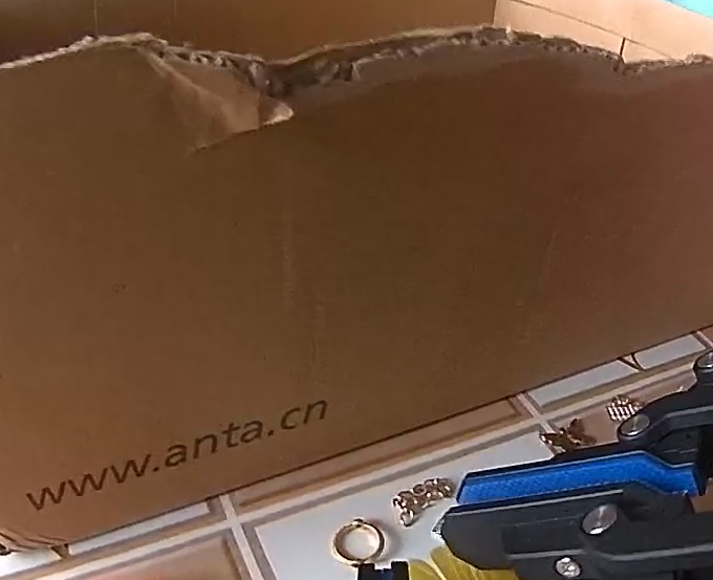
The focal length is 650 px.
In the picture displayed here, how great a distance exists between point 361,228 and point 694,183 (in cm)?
11.0

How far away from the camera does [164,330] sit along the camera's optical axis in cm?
12.2

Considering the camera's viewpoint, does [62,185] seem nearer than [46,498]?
Yes

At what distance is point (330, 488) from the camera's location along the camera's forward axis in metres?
0.162

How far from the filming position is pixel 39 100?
0.086m

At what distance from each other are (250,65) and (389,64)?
0.026 metres

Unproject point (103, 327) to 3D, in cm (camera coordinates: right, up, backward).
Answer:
(-4.7, -0.6, -11.5)

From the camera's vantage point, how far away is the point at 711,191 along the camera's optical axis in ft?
0.592

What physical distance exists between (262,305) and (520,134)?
2.57 inches

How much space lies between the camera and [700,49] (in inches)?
9.41

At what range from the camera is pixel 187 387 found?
5.22 inches

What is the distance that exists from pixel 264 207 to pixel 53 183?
0.038m

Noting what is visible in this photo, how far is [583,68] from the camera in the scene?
130mm

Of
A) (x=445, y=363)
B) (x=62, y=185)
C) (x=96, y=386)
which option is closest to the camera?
(x=62, y=185)

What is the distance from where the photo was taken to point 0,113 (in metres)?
0.084

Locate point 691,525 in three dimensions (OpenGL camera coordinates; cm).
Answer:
(5.4, -3.6, -8.9)

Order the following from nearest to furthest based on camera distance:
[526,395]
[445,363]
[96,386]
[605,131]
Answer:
[96,386] → [605,131] → [445,363] → [526,395]

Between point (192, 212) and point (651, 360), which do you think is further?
point (651, 360)

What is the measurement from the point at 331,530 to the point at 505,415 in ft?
0.219

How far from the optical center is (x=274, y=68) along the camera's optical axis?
3.97 inches

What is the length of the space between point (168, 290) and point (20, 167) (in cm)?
3.8

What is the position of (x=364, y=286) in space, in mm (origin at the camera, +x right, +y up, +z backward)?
(2, 1, -140)

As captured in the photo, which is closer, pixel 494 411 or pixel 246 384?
pixel 246 384
